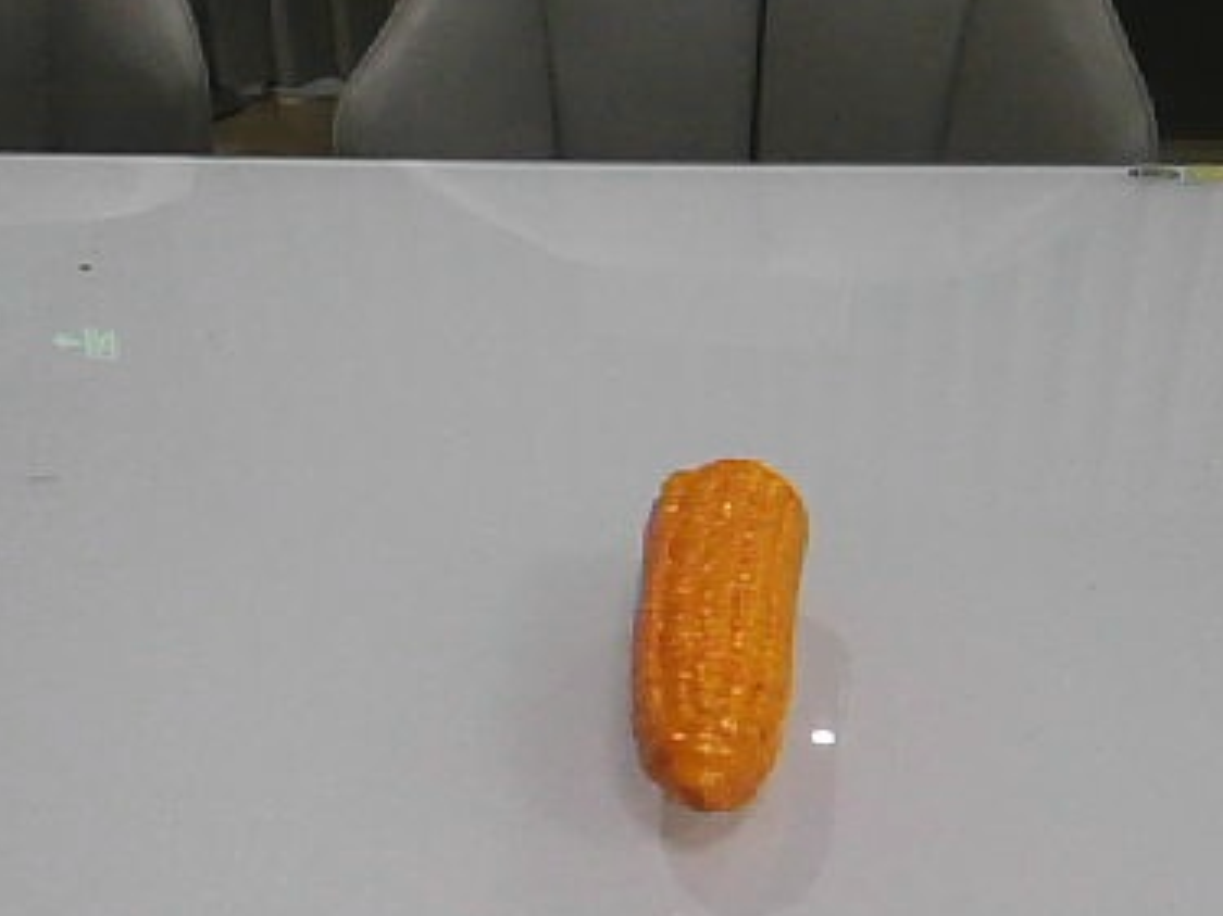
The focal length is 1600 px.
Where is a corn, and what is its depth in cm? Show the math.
Location: (712, 647)
Endpoints: (638, 626), (794, 642)
Apparent size = sqrt((794 - 638)^2 + (642 - 626)^2) = 157 px
Actual size: about 3.9 cm
Distance from the camera = focal length * actual size / apparent size = 1600 * 3.9 / 157 = 39.7 cm
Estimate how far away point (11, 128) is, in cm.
115.1
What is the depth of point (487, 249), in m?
0.758
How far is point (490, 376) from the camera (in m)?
0.629
